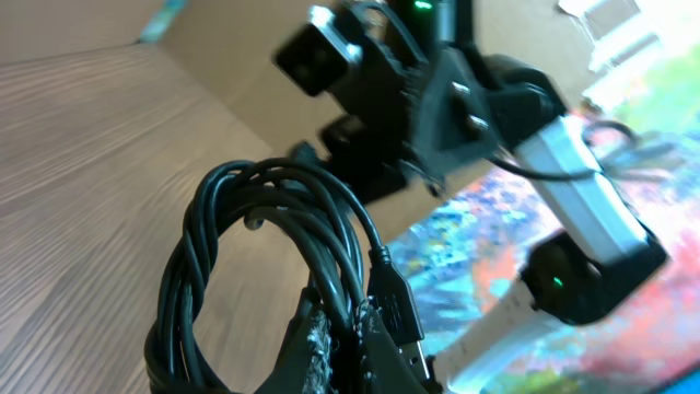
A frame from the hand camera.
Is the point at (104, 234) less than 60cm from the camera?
yes

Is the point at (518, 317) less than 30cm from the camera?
no

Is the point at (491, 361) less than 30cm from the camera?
no

